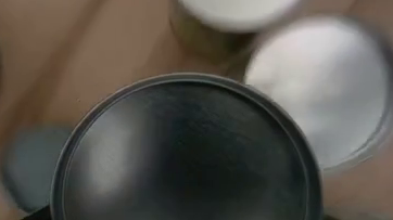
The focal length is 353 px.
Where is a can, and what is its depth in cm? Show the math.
Position in the image: (184, 195)
Endpoints: (50, 203), (320, 203)
Span in the image = 320 − 50 = 270 px
Actual span ≈ 6.8 cm
Distance from the camera = focal length × actual span / span in the image = 353 × 6.8 / 270 = 8.9 cm
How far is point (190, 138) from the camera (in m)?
0.089
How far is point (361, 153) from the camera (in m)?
0.160
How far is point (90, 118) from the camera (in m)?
0.092
